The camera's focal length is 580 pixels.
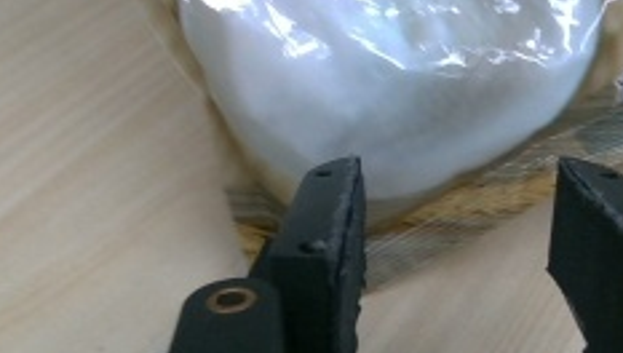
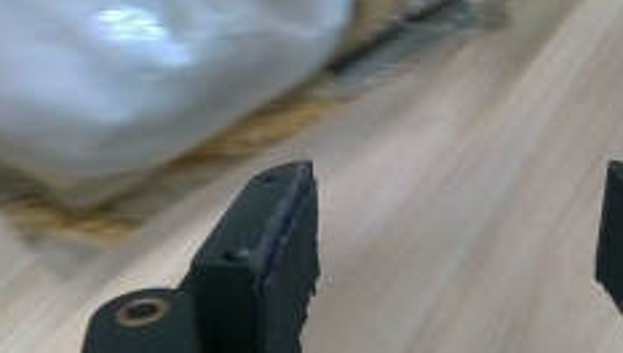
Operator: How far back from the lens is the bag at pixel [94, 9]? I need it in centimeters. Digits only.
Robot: 13.0
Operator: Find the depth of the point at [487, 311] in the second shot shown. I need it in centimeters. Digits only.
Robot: 17.2
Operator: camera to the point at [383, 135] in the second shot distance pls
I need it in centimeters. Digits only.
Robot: 22.1
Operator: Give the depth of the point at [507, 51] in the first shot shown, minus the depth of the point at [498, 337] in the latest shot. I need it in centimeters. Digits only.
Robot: -4.1
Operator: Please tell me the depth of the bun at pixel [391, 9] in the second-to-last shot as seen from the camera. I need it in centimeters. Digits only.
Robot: 12.5
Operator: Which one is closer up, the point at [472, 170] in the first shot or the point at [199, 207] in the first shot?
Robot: point at [472, 170] in the first shot
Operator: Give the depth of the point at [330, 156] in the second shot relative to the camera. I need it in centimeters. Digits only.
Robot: 21.8
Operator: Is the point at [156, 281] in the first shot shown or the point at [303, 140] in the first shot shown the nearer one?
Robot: point at [303, 140] in the first shot shown
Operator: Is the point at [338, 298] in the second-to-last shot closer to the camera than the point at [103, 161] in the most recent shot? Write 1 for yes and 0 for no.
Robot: 1
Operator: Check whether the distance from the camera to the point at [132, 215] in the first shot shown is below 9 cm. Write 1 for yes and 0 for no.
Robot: 0
